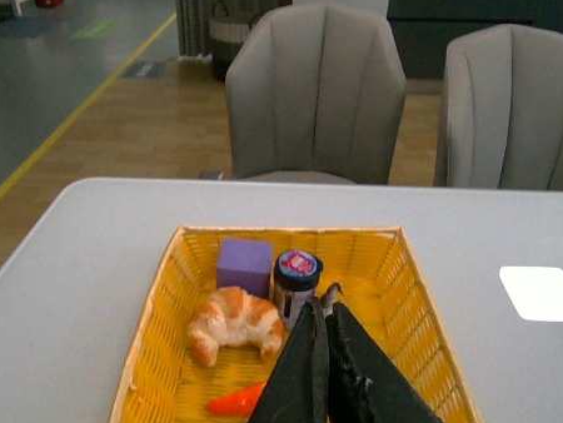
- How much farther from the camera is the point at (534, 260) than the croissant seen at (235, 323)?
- about 7.2 inches
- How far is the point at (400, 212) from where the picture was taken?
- about 30.7 inches
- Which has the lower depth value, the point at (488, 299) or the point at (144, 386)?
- the point at (144, 386)
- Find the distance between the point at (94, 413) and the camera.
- about 18.1 inches
